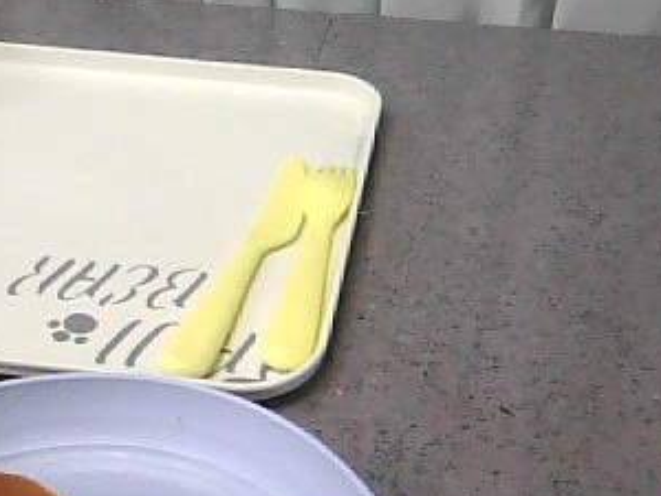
What's the length of the vector from pixel (265, 395) to pixel (410, 71)? (in millimetres) Leave out the unit.

294

Estimate the camera's range to pixel (640, 245). (in millimetres) Leave out the unit.

514

In three-dimensional space, how far apart are pixel (360, 439) and pixel (36, 148)? (in millimetres) Leave out the unit.

260

If I drew a straight line from pixel (640, 245) to pixel (485, 362), how long would it be? (in millimetres) Leave out the unit.

117

Quick one: depth of pixel (410, 71)? (in millimetres) Leave out the unit.

652

I'm checking: pixel (265, 395) further than 200 millimeters from the camera? (Y/N)

Y.

